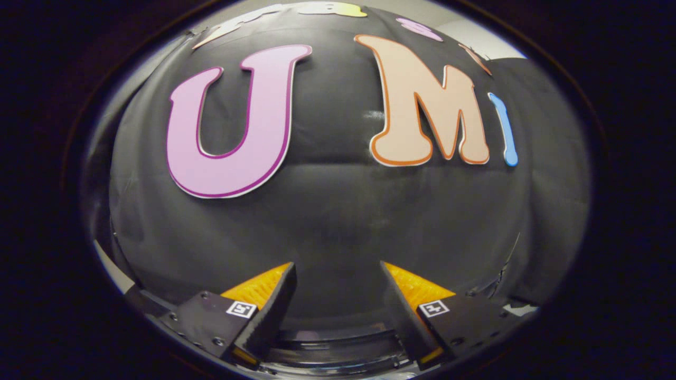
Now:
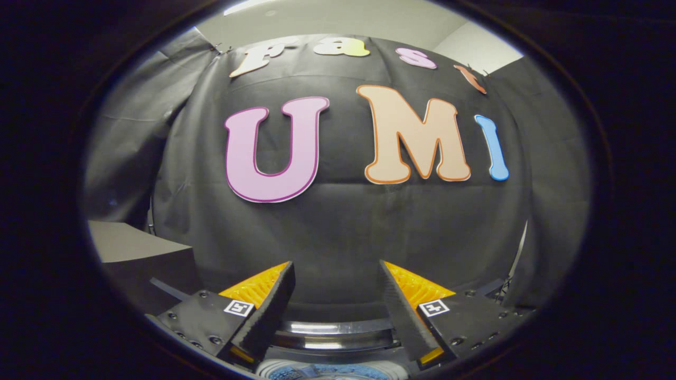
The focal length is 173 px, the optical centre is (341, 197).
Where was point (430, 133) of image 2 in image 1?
[451, 102]
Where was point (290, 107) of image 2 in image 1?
[253, 60]
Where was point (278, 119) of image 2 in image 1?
[234, 77]
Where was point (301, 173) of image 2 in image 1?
[264, 151]
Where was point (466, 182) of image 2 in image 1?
[484, 166]
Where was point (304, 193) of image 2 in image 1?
[274, 179]
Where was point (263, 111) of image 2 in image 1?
[216, 70]
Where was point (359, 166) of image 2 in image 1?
[359, 138]
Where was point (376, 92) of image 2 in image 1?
[381, 43]
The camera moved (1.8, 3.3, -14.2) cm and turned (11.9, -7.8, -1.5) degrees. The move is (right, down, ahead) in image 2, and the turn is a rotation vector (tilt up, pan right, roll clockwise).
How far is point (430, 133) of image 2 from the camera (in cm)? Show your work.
In image 1: (451, 102)
Lens distortion: too large to triangulate
Estimated depth ≈ 38.4 cm
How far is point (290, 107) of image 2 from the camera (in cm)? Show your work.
In image 1: (253, 60)
Lens distortion: too large to triangulate
Estimated depth ≈ 38.2 cm
